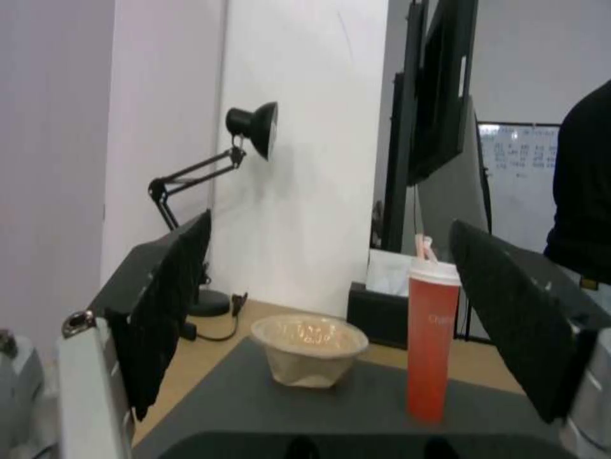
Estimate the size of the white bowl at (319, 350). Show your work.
Actual span ≈ 16.4 cm
Edge pixels: (266, 350), (363, 350)
Span in the image = 363 - 266 = 97 px
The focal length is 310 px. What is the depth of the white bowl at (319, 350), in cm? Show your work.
Distance = focal length × actual span / span in the image = 310 × 16.4 / 97 = 52.4 cm
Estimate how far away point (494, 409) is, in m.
0.545
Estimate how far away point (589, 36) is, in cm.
254.6
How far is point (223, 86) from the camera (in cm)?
105.6
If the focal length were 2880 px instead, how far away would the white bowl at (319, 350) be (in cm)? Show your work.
Distance = focal length × actual span / span in the image = 2880 × 16.4 / 97 = 486.9 cm
